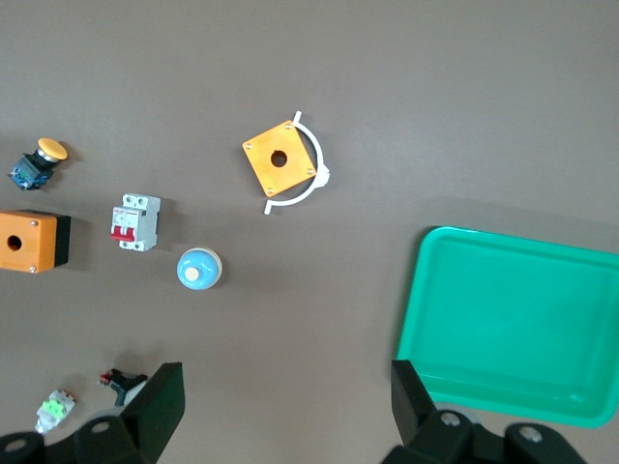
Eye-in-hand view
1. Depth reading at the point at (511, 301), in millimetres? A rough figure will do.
558
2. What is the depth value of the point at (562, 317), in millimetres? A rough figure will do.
558
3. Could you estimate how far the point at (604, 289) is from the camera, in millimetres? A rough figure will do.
549
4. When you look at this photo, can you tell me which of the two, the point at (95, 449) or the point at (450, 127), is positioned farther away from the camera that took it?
point at (450, 127)
